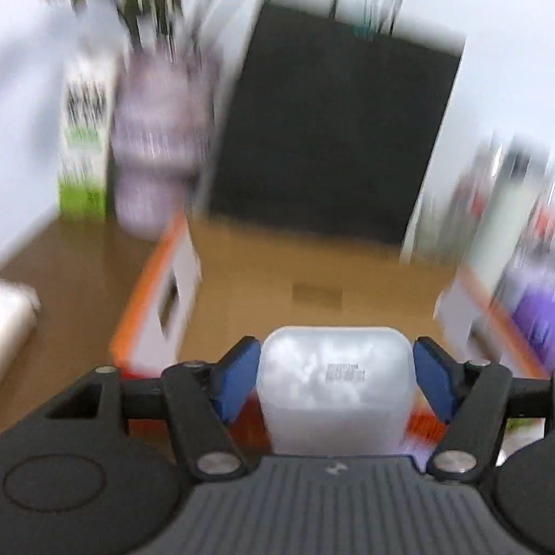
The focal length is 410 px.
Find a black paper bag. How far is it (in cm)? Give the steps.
Position in the image: (342, 127)
Opposite edges: (229, 100), (431, 157)
Span in pixels = sqrt((431 - 229)**2 + (157 - 100)**2) = 210 px
Actual span ~ 25.1 cm
Depth = focal length * actual span / span in pixels = 410 * 25.1 / 210 = 49.0 cm
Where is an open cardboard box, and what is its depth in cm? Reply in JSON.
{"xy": [321, 284], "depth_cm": 46.8}
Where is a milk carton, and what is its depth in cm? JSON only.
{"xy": [85, 144], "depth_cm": 43.9}
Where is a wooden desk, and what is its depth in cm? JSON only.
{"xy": [66, 273], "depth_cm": 36.8}
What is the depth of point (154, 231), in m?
0.489
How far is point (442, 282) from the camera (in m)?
0.491
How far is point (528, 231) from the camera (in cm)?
62.5
